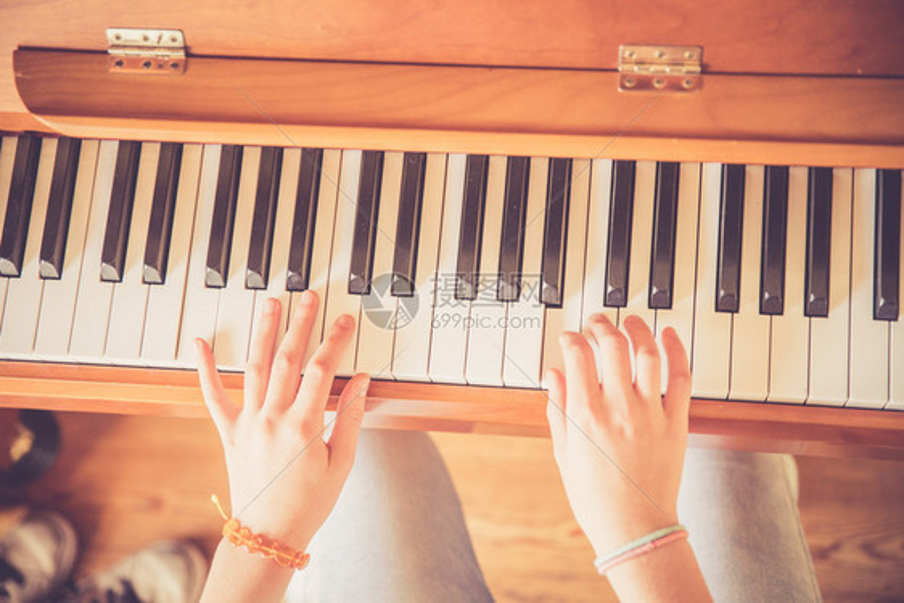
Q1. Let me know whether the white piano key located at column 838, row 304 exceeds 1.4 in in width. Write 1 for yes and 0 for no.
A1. 0

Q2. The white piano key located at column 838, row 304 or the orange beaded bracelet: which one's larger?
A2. the white piano key

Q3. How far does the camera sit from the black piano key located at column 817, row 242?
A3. about 21.9 in

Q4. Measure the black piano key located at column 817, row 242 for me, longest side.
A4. about 3.7 in

